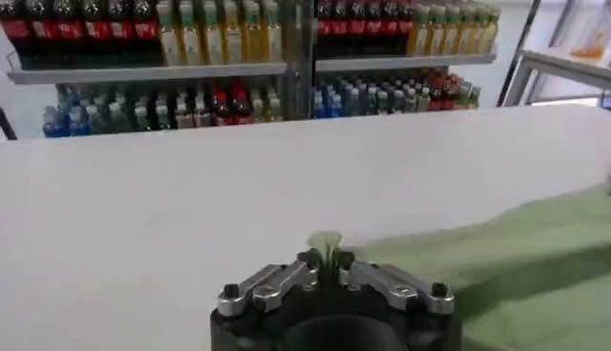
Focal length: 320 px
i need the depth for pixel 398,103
140.4 centimeters.
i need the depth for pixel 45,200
36.5 centimeters.
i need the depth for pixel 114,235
32.7 centimeters.
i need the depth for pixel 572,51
123.4 centimeters.
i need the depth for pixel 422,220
36.6 centimeters.
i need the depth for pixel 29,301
26.2 centimeters.
